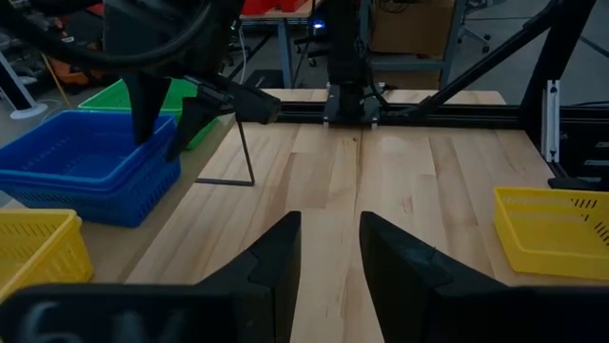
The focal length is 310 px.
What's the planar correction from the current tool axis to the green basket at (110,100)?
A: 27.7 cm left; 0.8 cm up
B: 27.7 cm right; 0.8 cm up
A
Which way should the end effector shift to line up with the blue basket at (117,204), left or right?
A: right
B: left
B
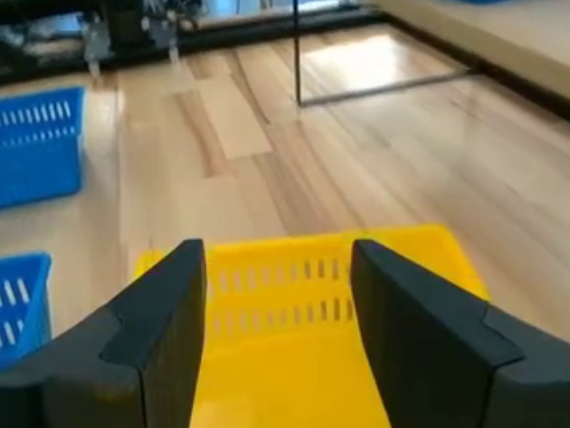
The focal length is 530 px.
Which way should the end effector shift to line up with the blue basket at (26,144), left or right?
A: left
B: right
A
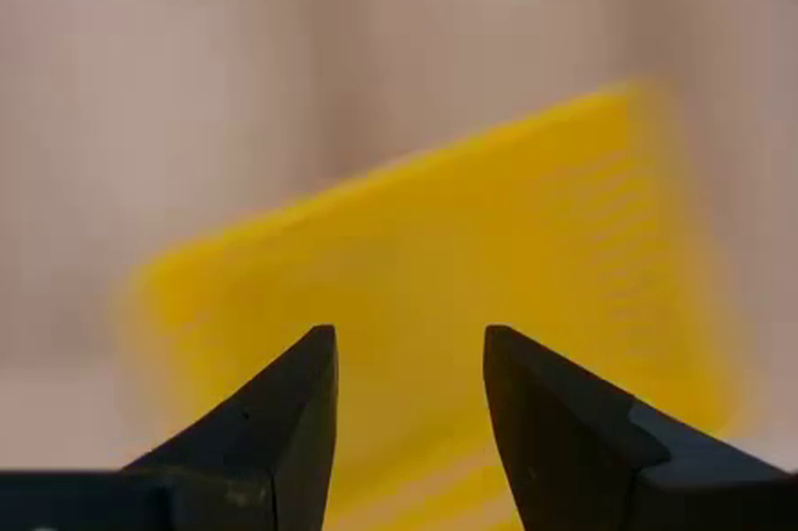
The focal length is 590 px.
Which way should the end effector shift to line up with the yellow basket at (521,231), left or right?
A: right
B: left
A
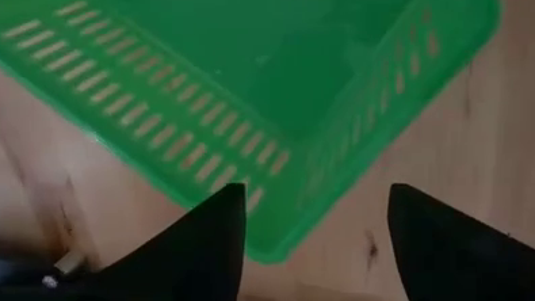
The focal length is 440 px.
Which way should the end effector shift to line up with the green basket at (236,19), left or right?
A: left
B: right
A
